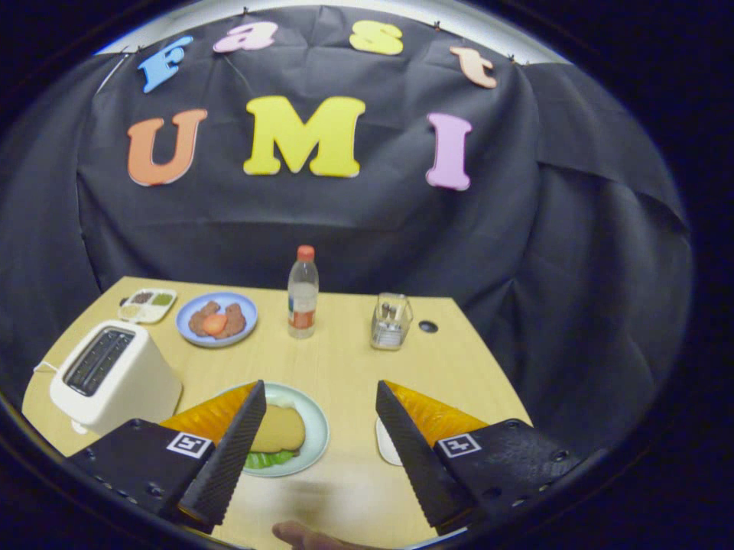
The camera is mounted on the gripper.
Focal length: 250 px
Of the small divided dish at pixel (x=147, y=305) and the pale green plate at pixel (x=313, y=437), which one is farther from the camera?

The small divided dish.

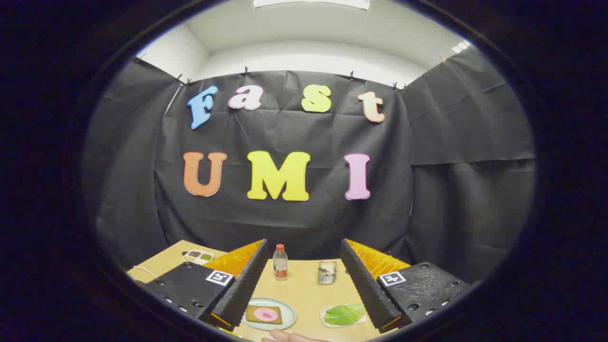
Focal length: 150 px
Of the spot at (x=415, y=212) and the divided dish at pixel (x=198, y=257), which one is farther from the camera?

The spot at (x=415, y=212).

